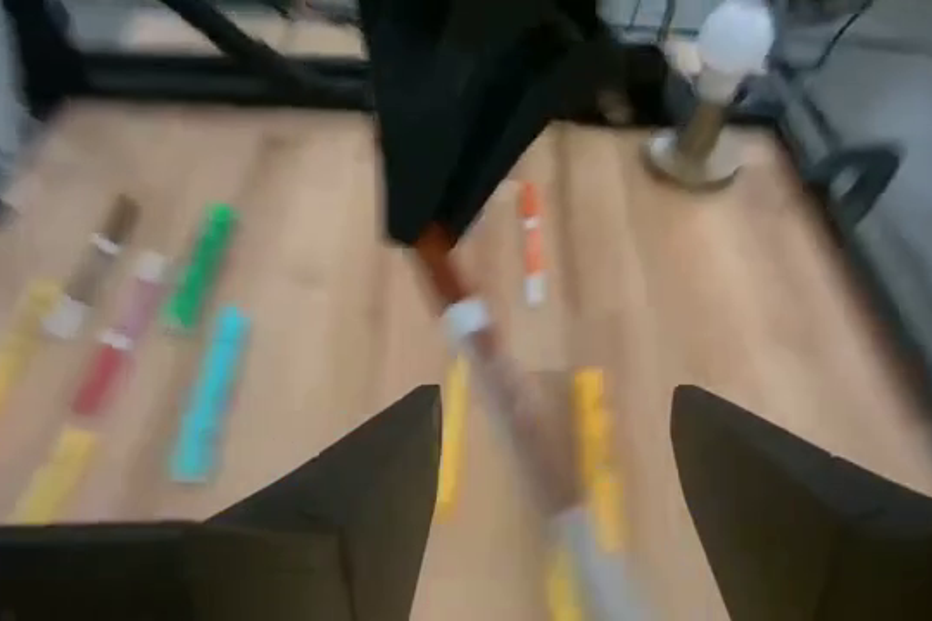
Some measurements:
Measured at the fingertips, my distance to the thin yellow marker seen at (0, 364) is 427 millimeters.
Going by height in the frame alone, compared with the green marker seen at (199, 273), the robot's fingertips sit lower.
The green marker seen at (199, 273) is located 390 millimeters from the end effector's fingertips.
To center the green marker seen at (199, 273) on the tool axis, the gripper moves 240 millimeters left and 61 millimeters down.
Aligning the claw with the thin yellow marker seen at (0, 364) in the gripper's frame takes 343 millimeters left and 103 millimeters down.
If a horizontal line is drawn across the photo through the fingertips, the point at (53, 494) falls below it.
